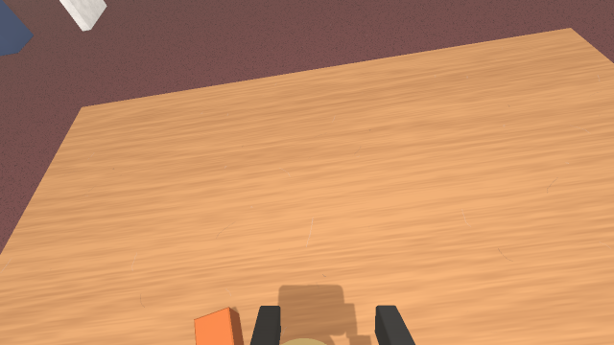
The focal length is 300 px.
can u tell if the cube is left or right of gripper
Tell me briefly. Left.
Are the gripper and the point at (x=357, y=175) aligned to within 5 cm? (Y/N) N
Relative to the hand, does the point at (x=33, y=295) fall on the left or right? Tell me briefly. Left, I think.
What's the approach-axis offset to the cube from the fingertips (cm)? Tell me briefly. Still 11.5 cm.
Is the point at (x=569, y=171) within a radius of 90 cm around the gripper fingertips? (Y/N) Y
